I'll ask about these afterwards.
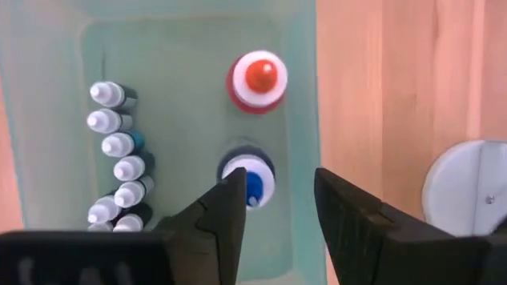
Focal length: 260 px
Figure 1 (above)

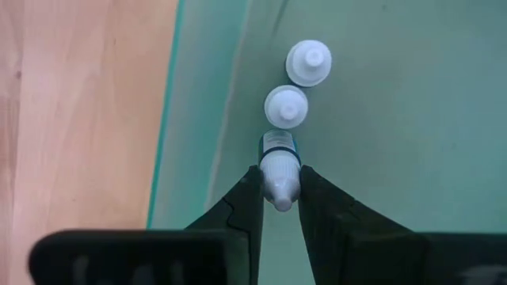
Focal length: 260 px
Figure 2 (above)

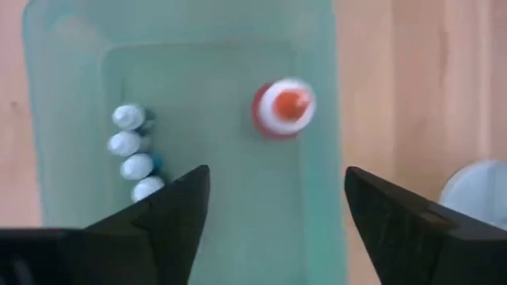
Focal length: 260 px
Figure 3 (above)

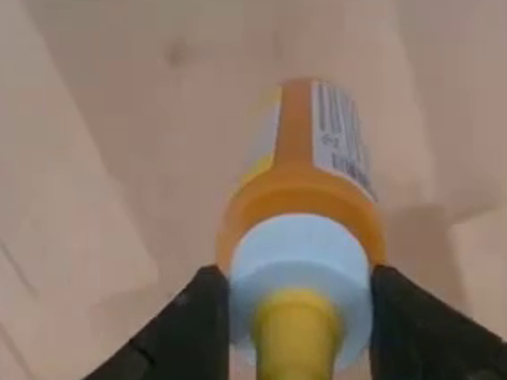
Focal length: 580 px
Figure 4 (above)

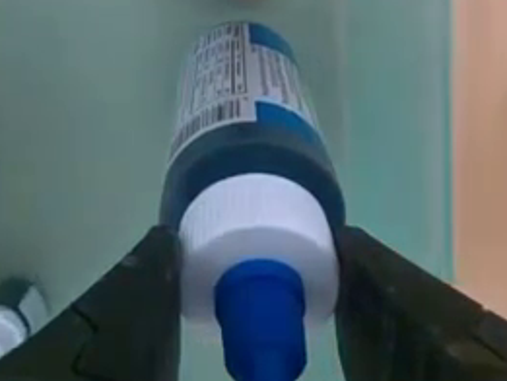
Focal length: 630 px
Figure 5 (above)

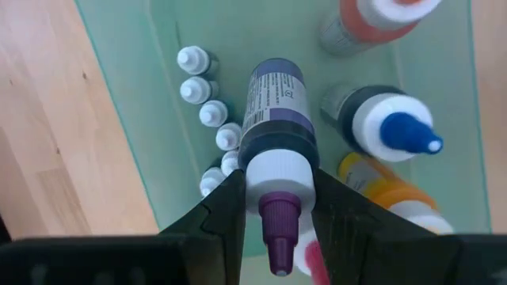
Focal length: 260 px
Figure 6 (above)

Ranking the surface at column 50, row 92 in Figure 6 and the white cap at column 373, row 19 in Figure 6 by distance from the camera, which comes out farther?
The surface at column 50, row 92 in Figure 6 is farther.
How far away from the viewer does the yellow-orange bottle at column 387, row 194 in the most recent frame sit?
Around 12.8 cm.
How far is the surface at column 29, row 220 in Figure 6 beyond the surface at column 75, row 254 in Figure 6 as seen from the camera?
About 21.6 cm further away.
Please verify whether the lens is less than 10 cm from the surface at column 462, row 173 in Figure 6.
No
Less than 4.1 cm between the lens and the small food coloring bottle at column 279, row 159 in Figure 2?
No
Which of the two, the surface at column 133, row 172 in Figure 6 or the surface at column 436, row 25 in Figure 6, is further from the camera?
The surface at column 133, row 172 in Figure 6, I'd say.
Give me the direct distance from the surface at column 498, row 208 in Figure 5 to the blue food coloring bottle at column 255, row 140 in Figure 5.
Looks like 13.5 cm.
